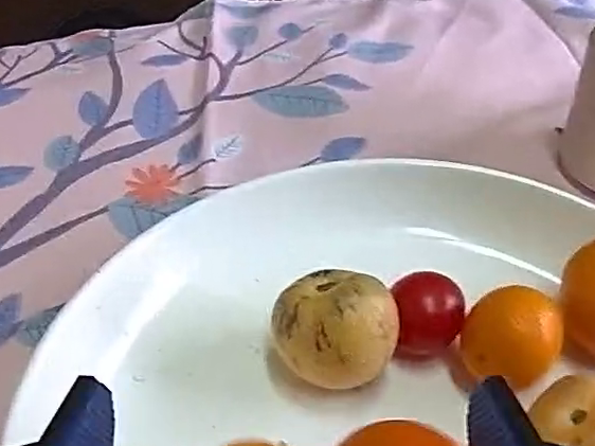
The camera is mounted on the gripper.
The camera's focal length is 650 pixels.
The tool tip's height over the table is 79 mm.
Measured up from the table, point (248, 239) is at 21 mm.
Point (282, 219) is 23 mm above the table.
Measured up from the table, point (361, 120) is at 0 mm.
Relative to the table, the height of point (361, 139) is 0 mm.
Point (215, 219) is 29 mm above the table.
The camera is 193 mm above the table.
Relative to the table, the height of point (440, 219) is 18 mm.
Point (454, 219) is 18 mm above the table.
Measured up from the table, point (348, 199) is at 23 mm.
